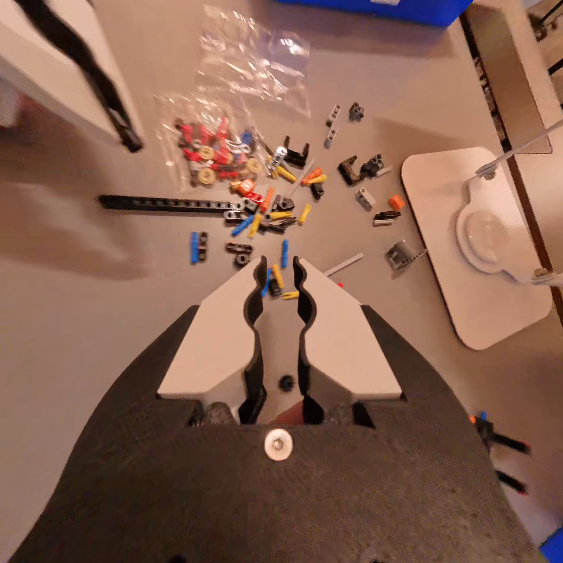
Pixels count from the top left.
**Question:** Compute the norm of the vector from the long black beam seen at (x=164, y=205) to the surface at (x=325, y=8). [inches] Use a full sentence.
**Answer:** The segment joining the long black beam seen at (x=164, y=205) and the surface at (x=325, y=8) has a length of 12.2 inches.

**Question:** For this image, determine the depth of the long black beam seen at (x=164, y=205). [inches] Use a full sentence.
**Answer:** The distance between the camera and the long black beam seen at (x=164, y=205) comes out to 7.2 inches.

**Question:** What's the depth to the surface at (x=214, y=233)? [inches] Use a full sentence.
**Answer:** The camera is separated from the surface at (x=214, y=233) by 7.8 inches.

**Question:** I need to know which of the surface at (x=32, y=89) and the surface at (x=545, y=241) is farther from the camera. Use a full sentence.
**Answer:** Ranking the surface at (x=32, y=89) and the surface at (x=545, y=241) by depth, the farther comes out as the surface at (x=545, y=241).

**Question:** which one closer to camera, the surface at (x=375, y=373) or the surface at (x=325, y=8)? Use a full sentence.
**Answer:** In the comparison between the surface at (x=375, y=373) and the surface at (x=325, y=8), the closer to the camera is the surface at (x=375, y=373).

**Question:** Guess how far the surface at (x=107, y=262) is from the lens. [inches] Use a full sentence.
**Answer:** The camera is separated from the surface at (x=107, y=262) by 6.8 inches.

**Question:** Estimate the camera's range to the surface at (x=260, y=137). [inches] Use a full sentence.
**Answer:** The distance between the lens and the surface at (x=260, y=137) is 8.5 inches.

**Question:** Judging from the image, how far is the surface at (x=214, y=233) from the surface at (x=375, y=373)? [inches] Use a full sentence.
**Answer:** From the surface at (x=214, y=233) to the surface at (x=375, y=373) it is 6.6 inches.

